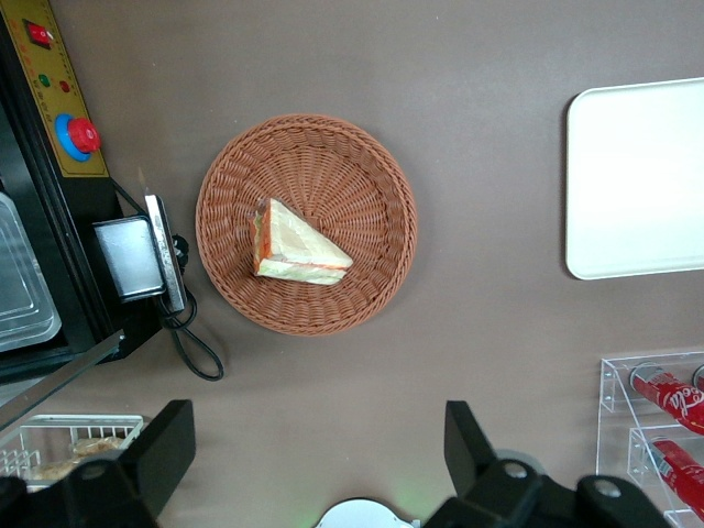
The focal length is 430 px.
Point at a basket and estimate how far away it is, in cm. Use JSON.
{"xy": [359, 207], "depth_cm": 59.4}
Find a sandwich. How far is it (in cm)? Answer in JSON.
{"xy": [296, 246], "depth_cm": 52.4}
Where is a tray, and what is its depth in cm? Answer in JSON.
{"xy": [631, 182], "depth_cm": 59.8}
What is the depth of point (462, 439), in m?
0.12
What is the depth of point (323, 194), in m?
0.59
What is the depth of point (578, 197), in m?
0.60
